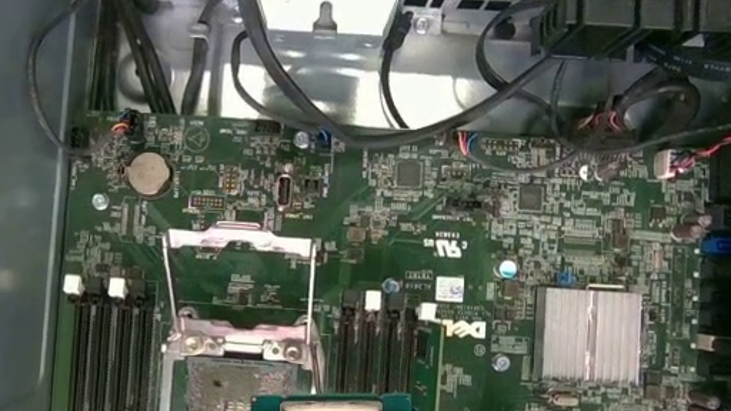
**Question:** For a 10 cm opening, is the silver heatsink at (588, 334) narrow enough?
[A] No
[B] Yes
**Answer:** B

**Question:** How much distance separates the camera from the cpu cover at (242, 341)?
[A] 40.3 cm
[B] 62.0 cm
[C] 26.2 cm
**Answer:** C

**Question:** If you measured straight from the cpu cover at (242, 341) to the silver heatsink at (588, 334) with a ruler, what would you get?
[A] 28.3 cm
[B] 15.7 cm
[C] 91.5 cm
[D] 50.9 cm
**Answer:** B

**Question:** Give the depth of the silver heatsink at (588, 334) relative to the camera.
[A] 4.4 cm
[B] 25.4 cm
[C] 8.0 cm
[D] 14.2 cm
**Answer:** B

